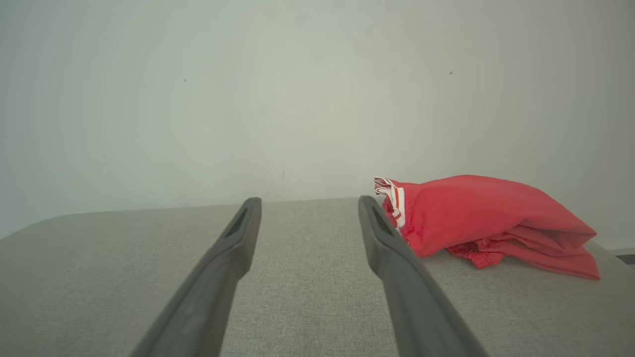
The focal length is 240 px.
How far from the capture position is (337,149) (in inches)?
23.19

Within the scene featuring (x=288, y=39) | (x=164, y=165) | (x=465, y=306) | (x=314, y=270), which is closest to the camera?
(x=465, y=306)

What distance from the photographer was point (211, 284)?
6.8 centimetres

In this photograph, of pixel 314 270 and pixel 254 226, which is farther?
pixel 314 270

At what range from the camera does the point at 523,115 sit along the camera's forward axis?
0.531m

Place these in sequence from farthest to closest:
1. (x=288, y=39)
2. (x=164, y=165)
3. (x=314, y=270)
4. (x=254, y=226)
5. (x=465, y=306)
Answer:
(x=164, y=165) > (x=288, y=39) > (x=314, y=270) > (x=465, y=306) > (x=254, y=226)

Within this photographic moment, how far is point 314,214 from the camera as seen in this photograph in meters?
0.413

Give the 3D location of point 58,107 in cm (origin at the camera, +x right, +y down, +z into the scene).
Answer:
(-66.3, -22.8, 58.5)

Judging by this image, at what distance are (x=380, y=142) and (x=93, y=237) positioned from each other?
23.15 inches

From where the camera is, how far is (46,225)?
17.92 inches

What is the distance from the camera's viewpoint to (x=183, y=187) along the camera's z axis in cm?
65.0

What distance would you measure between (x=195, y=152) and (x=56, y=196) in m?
0.476

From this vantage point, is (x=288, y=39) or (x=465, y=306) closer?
(x=465, y=306)

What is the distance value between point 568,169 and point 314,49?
2.182 ft

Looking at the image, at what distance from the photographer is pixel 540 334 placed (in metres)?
0.197

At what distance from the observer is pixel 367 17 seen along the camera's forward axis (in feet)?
1.585

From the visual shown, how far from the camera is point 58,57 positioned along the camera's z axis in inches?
21.24

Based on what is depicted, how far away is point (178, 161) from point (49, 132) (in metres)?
0.361

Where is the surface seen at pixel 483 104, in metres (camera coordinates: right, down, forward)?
(0.366, -0.206, 0.530)

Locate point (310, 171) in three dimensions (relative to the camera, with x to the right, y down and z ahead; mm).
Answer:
(-19, -65, 612)

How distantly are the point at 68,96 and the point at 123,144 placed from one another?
17.3 centimetres

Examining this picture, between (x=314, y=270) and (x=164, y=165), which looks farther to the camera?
(x=164, y=165)

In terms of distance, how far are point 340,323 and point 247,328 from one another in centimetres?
8.5
